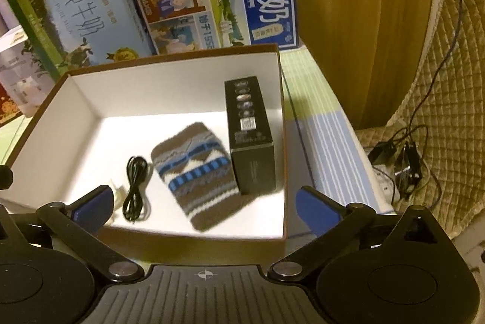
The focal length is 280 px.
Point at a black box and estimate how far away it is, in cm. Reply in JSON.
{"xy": [250, 139], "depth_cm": 27.5}
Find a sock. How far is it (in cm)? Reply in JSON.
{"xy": [192, 163], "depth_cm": 34.8}
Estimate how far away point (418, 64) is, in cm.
69.4
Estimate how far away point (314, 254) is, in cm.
6.2
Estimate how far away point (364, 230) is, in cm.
7.2
